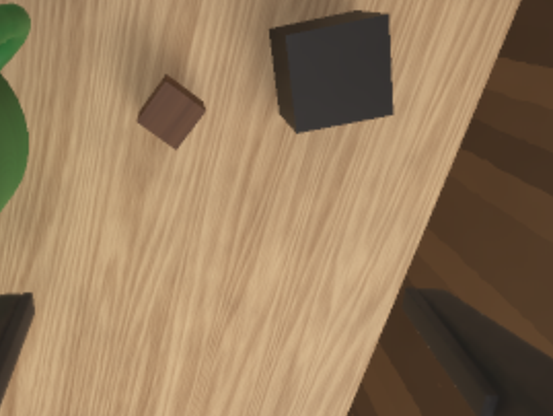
The estimated depth of pixel column 527, row 157 from the camera is 65.7 cm.
Relative to the camera, the cube @ column 171, row 112 sits at a depth of 21.5 cm.
Of the two, pixel column 510, row 108 and pixel column 169, row 204, the one nearest the camera is pixel column 169, row 204.
The camera's distance to pixel column 436, row 398 comes out to 71.3 cm.
As the crow flies, the cube @ column 171, row 112 to pixel column 519, row 184 is 53.0 cm.
